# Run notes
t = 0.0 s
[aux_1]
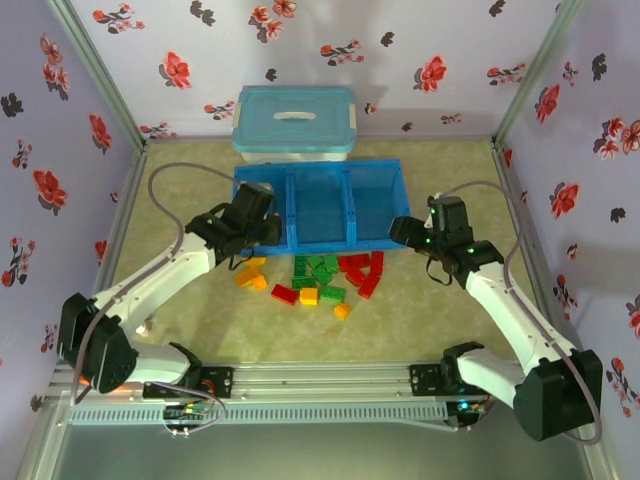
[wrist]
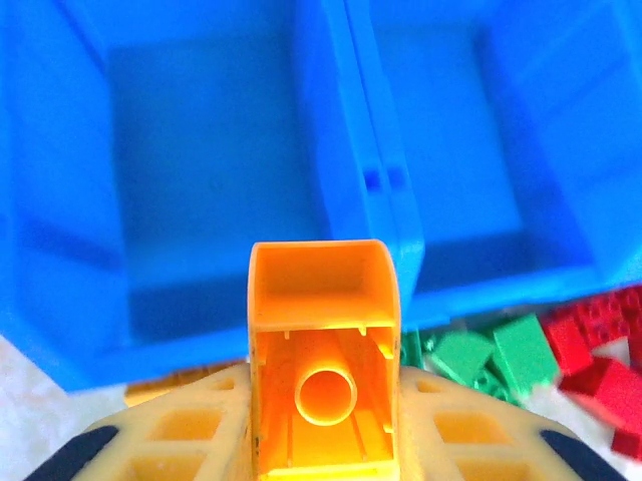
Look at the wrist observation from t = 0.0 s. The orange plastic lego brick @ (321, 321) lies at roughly 7.9 cm from the camera.
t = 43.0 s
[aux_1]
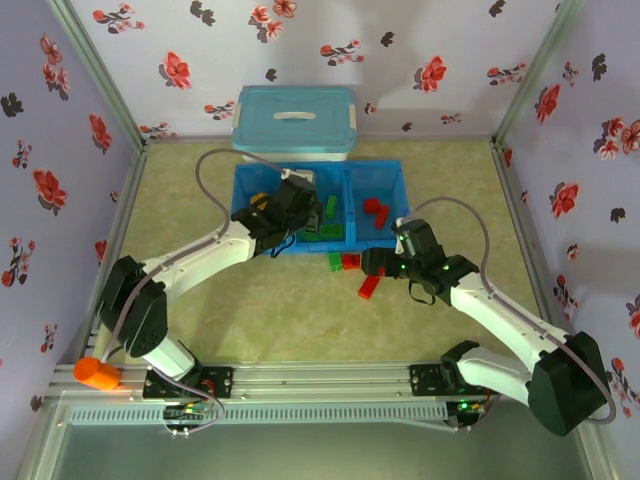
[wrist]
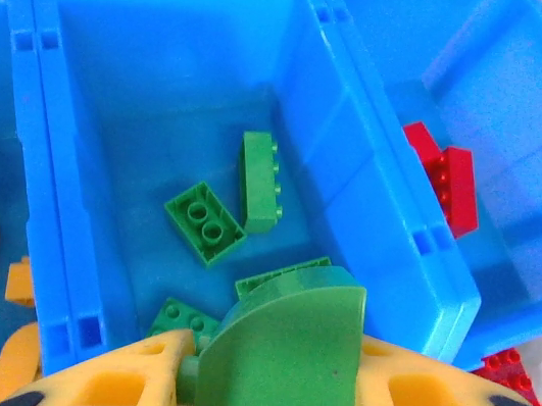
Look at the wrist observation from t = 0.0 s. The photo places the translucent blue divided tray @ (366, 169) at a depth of 16.5 cm.
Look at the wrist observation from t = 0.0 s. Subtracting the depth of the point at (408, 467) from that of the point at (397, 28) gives 24.3 cm.
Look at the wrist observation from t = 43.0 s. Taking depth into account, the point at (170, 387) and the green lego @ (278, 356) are 2.0 cm apart.
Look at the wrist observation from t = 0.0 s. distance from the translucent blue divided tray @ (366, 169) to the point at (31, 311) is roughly 14.0 cm
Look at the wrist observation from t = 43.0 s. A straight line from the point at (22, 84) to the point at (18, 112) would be 1.5 cm long.
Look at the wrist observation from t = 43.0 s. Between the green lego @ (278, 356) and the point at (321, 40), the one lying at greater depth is the point at (321, 40).
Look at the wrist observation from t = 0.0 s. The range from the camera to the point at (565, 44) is 23.6 cm.
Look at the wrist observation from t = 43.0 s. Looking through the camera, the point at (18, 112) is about 16.7 cm away.
